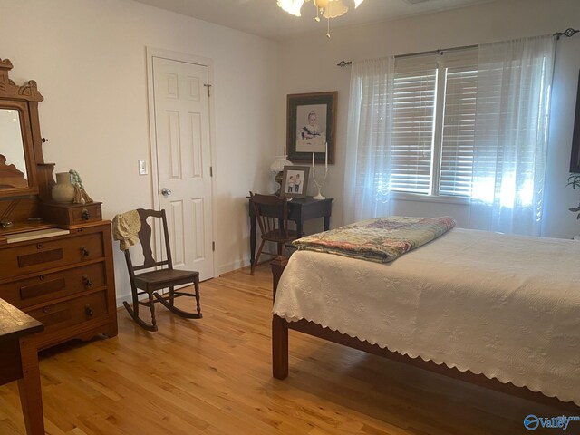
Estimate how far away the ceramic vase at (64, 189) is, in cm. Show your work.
Edge pixels: (63, 172), (63, 203)
Actual size ≈ 20.9 cm
Size in pixels = 203 - 172 = 31 px
Focal length ≈ 430 px
Depth = focal length · actual size / size in pixels = 430 · 20.9 / 31 = 289.9 cm
